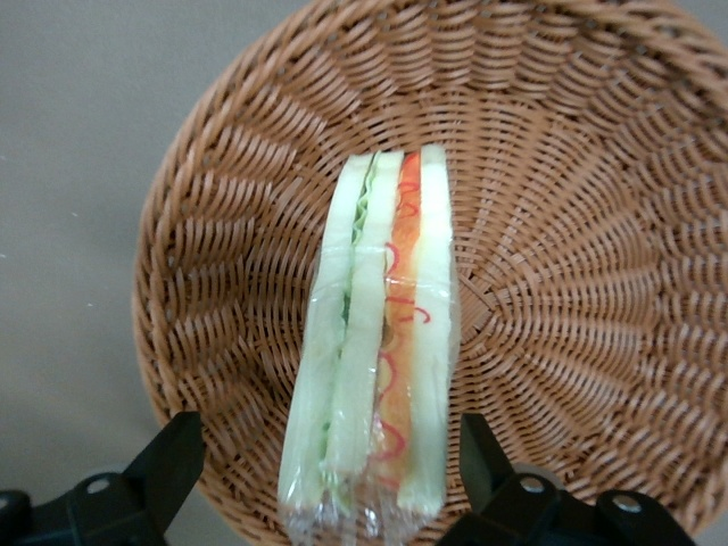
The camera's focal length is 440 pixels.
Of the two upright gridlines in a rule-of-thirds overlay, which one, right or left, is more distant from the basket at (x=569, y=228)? left
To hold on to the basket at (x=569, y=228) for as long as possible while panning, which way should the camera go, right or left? right
